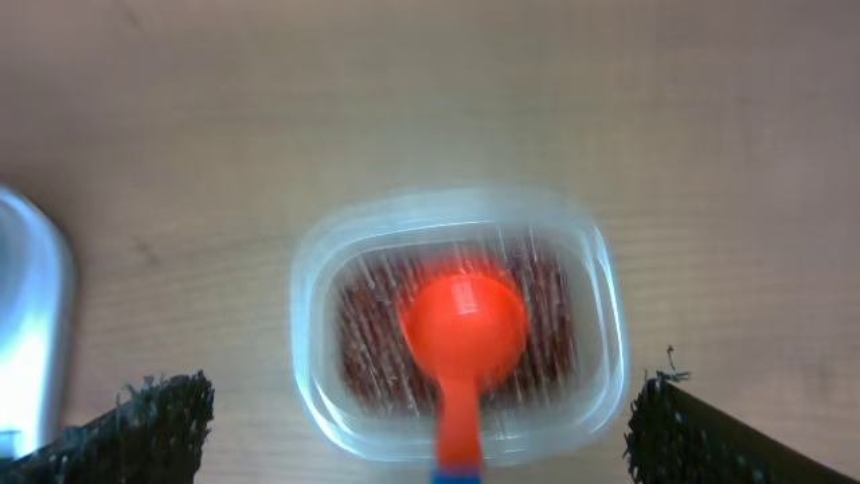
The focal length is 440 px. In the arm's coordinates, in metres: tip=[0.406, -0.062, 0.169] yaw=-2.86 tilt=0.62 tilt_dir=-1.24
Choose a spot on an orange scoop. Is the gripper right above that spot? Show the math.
Orange scoop: pixel (464, 323)
Spot straight below the gripper: (436, 357)
Gap right in the picture ≈ 0.014 m
Gap up in the picture ≈ 0.017 m
Picture right, in the arm's axes = (cos(yaw), sin(yaw)) = (cos(-2.86), sin(-2.86)) = (-0.961, -0.278)
Picture up, in the arm's axes = (-sin(yaw), cos(yaw)) = (0.278, -0.961)
Move = gap right · picture right + gap up · picture up = 0.014 · (-0.961, -0.278) + 0.017 · (0.278, -0.961) = (-0.009, -0.020) m
New position = tip + move = (0.406, -0.062) + (-0.009, -0.020) = (0.397, -0.082) m
Distance to move = √((-0.009)² + (-0.020)²) = 0.022 m
Lined up (within 0.02 m)? 0.022 ≥ 0.02, so no
